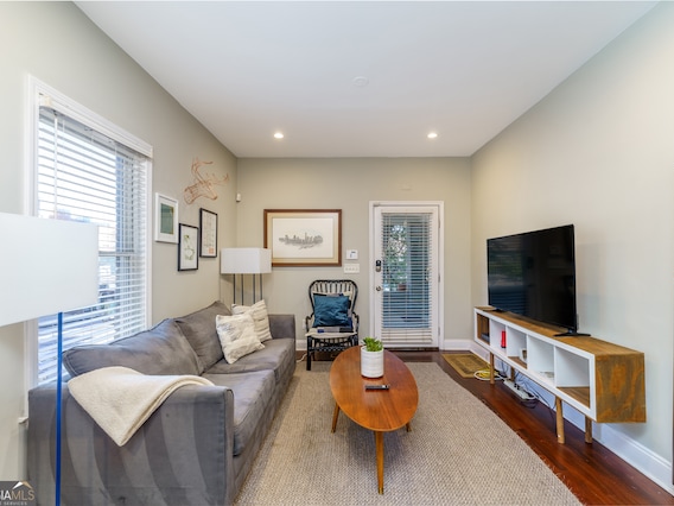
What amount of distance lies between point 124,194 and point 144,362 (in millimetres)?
1213

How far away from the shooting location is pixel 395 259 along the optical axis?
4.20m

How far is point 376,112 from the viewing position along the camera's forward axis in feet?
9.36

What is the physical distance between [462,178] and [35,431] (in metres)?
4.63

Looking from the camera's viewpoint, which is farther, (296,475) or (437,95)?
(437,95)

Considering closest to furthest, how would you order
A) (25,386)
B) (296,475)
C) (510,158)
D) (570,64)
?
(25,386)
(296,475)
(570,64)
(510,158)

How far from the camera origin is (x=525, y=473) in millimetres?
1769

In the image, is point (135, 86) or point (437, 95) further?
point (437, 95)

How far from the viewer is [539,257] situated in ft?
7.68

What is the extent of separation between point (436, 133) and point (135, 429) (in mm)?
3579

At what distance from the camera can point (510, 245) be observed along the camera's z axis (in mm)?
2725

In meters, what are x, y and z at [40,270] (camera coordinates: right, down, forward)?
(-1.03, 0.06, 1.05)

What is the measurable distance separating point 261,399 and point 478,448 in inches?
59.3

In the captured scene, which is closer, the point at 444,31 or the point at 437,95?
the point at 444,31

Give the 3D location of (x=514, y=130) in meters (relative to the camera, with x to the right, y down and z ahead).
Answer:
(1.86, -1.29, 3.08)

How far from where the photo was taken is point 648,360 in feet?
5.62

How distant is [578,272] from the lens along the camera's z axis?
2.24 m

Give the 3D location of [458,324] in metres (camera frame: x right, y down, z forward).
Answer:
(1.72, 1.01, 4.16)

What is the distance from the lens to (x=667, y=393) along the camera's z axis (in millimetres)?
1618

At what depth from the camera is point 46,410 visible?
1403mm

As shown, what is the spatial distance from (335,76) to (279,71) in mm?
424

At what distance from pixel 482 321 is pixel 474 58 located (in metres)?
2.46

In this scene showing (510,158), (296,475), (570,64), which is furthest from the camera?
(510,158)
